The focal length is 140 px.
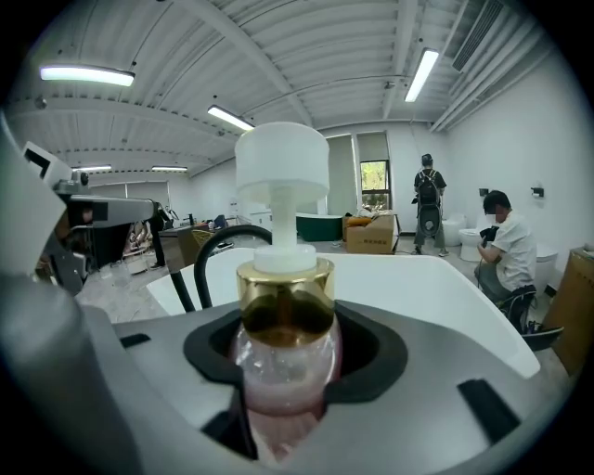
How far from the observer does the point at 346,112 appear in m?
2.341

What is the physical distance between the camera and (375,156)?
2742 millimetres

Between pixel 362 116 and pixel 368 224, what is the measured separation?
2.413 meters

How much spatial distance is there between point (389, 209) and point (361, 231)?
62.32 inches

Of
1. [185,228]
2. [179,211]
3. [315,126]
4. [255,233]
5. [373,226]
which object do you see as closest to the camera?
[255,233]

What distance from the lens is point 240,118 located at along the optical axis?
1972 mm

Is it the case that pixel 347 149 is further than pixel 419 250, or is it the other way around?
pixel 347 149

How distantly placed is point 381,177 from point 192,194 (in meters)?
7.021

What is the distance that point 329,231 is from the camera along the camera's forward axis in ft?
9.494

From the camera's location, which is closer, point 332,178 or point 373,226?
point 373,226

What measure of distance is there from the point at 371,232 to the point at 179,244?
2592 mm

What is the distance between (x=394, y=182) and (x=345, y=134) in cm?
158.1

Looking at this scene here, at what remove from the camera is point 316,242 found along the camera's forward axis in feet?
9.716

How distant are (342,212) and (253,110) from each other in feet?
9.749

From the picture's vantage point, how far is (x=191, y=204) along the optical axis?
5.206m

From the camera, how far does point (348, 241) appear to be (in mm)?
2213

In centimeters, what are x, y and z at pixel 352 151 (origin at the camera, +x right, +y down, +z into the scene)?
(131.3, -192.5, 289.0)

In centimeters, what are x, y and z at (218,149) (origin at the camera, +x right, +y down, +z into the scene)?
(-236.8, -256.3, 359.0)

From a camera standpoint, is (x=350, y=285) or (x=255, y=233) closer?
(x=255, y=233)

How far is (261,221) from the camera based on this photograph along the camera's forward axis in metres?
3.577

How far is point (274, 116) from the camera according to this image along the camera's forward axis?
242.7 cm

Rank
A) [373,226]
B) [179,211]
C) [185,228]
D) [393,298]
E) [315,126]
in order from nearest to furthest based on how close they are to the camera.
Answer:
[393,298] → [185,228] → [373,226] → [315,126] → [179,211]

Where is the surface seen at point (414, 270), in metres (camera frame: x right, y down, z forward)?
(0.572, 0.178, 0.550)
